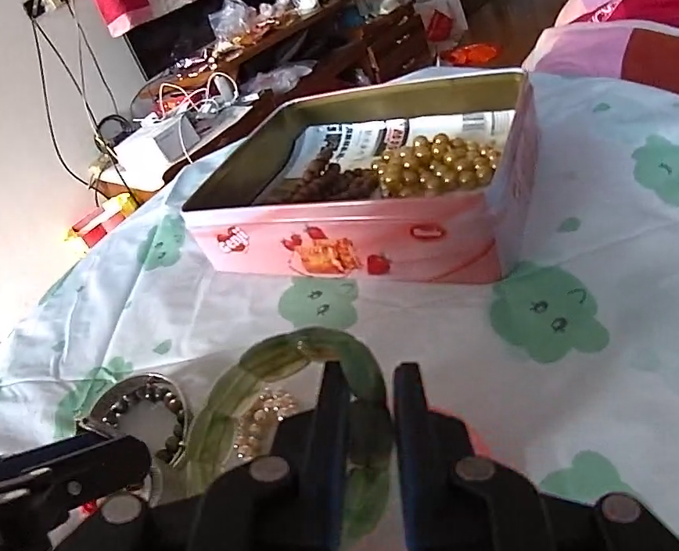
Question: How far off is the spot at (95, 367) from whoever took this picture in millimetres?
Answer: 272

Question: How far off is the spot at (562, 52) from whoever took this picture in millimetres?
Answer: 493

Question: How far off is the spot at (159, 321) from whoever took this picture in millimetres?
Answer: 284

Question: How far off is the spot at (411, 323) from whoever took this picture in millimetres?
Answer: 212

